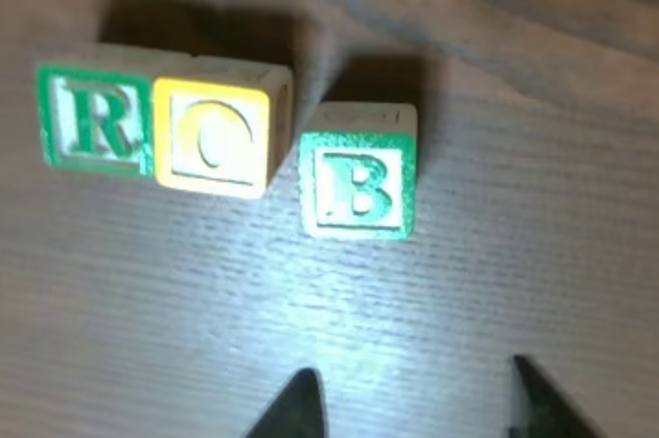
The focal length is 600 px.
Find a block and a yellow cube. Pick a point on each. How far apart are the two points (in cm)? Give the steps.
Block: pixel (358, 142), depth ≈ 15.2 cm
Yellow cube: pixel (218, 103), depth ≈ 14.9 cm
Gap across the image ≈ 3.6 cm
Depth gap = 15.2 − 14.9 = 0.3 cm
Total distance = √(gap across the image² + depth gap²) = √(3.6² + 0.3²) = 3.6 cm
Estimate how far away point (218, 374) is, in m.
0.221
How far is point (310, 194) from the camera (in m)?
0.158
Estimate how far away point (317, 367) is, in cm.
21.8
